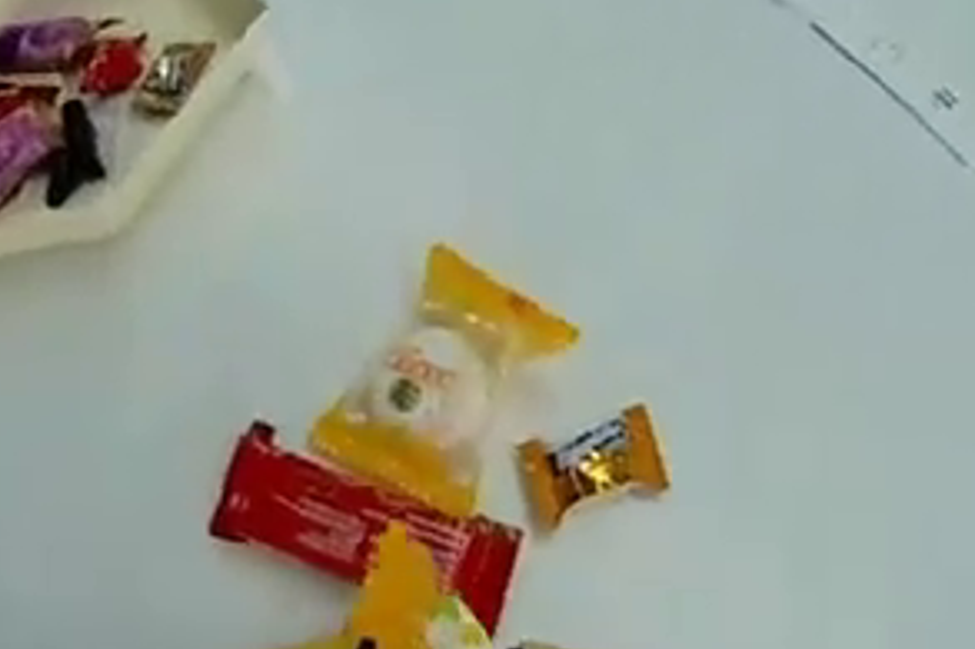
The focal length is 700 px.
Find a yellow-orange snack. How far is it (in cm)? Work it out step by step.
Position in the image: (410, 421)
Opposite edges: (384, 481), (503, 288)
Span in pixels = sqrt((503 - 384)^2 + (481 - 288)^2) = 227 px
Real span: about 6.6 cm
Depth = focal length * real span / span in pixels = 700 * 6.6 / 227 = 20.4 cm
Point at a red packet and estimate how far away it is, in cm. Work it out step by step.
Position in the image: (284, 504)
Opposite edges: (229, 476), (511, 576)
Span in pixels = sqrt((511 - 229)^2 + (576 - 476)^2) = 299 px
Real span: about 8.3 cm
Depth = focal length * real span / span in pixels = 700 * 8.3 / 299 = 19.4 cm
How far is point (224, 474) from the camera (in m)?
0.203
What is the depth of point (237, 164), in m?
0.262
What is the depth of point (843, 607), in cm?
18.3
